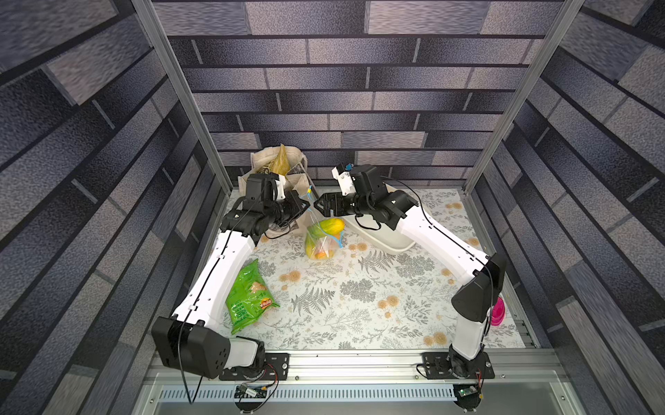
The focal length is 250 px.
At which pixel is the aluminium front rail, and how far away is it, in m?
(529, 383), 0.763 m
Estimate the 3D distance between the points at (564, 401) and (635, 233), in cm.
50.3
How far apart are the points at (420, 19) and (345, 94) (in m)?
0.315
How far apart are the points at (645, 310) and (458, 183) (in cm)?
80.2
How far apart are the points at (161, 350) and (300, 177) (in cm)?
59.0
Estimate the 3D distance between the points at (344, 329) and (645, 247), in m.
0.772
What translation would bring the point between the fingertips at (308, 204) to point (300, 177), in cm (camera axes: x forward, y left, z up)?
9.6, 3.8, 9.5
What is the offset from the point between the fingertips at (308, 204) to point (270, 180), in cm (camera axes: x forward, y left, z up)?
-18.2, 6.8, 5.2
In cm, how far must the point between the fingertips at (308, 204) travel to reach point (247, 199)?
22.8
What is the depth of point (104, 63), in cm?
59.4
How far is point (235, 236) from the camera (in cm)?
50.2
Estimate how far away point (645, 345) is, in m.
0.551
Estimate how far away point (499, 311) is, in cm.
76.1
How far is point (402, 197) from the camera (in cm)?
57.0
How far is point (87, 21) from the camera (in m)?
0.553
